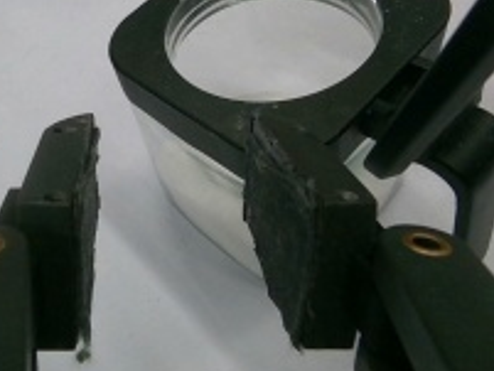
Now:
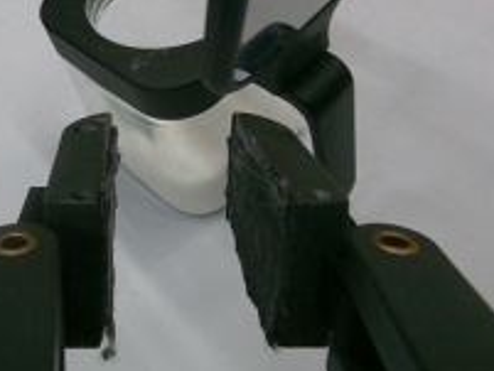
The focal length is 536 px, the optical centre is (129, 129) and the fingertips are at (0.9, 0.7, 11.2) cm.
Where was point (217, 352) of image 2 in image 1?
out of view
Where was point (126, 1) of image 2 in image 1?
[201, 36]
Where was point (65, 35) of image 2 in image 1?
[137, 77]
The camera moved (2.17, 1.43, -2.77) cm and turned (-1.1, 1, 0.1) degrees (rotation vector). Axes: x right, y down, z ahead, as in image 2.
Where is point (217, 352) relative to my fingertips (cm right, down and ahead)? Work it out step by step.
Match in image 1: out of view, so can't triangulate
Estimated depth ≈ 17.9 cm
Right of the camera = (x − centre x) × depth ÷ focal length = (217 − 129) × 17.9 ÷ 536 = 2.9 cm
Down from the camera = (y − centre y) × depth ÷ focal length = (352 − 129) × 17.9 ÷ 536 = 7.4 cm
From the fingertips = (right, down, depth) − fingertips = (2.9, 7.4, 17.9) − (0.9, 0.7, 11.2) = (2.0, 6.7, 6.7) cm
Between the fingers? no
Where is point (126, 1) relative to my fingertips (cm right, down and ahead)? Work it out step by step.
Match in image 1: (201, 36)
Lens distortion: small
With the camera's turn undone = (201, 36) rotated by (1.1, -1, -0.1) degrees = (192, 25)
Shift in x = 192 − 126 = 66 px
Pixels from centre = 192 − 129 = 63 px
Depth = (focal length × move right − pixels from centre × move ahead) ÷ shift = (536 × 2.17 − 63 × (-2.77)) ÷ 66 = (1163.12 − (-174.51)) ÷ 66 = 1337.63 ÷ 66 = 20.3 cm
Right of the camera = (x − centre x) × depth ÷ focal length = (126 − 129) × 20.3 ÷ 536 = -0.1 cm
Down from the camera = (y − centre y) × depth ÷ focal length = (1 − 129) × 20.3 ÷ 536 = -4.8 cm
From the fingertips = (right, down, depth) − fingertips = (-0.1, -4.8, 20.3) − (0.9, 0.7, 11.2) = (-1.0, -5.5, 9.1) cm
Between the fingers? no
